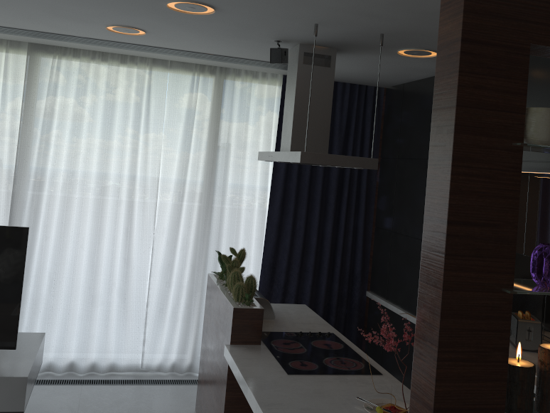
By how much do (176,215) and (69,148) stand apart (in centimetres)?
99

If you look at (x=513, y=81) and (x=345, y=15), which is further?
(x=345, y=15)

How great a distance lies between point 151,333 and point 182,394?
0.60 metres

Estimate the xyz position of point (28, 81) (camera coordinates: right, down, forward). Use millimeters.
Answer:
(-1927, -977, 4862)

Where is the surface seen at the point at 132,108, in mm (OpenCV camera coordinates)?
(-1164, -800, 5089)

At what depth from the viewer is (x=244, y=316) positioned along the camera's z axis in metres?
3.61

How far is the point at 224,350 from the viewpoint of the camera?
3761 millimetres

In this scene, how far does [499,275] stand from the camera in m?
1.41

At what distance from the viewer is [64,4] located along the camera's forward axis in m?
3.37

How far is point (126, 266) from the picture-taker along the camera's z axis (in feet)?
16.8

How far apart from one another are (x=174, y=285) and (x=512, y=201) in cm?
418

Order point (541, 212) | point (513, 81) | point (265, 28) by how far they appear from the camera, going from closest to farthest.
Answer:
1. point (513, 81)
2. point (265, 28)
3. point (541, 212)

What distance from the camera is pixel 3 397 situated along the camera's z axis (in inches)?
140

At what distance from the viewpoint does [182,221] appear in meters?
5.28

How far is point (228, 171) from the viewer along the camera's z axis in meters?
5.34

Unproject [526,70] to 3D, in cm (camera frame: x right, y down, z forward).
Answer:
(57, -31, 139)

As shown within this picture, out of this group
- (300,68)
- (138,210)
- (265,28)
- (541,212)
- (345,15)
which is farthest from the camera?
(138,210)

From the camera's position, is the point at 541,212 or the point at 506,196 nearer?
the point at 506,196

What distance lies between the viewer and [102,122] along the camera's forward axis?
503 cm

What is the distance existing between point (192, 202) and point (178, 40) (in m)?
1.55

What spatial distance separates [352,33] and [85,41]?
2.08 metres

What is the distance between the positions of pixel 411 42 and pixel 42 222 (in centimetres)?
318

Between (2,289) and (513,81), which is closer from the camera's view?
(513,81)
